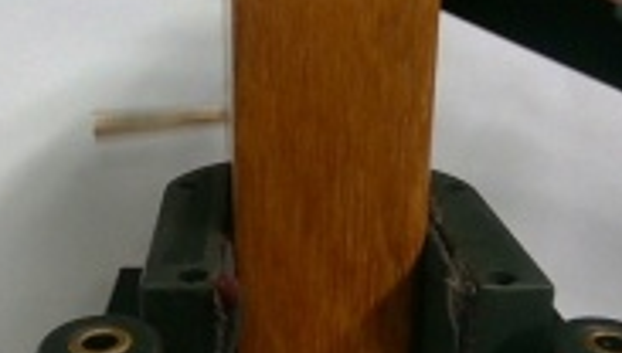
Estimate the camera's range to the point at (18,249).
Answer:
240 millimeters
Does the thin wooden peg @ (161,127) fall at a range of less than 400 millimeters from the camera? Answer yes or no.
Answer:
yes
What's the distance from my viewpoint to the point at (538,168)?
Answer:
365 millimeters
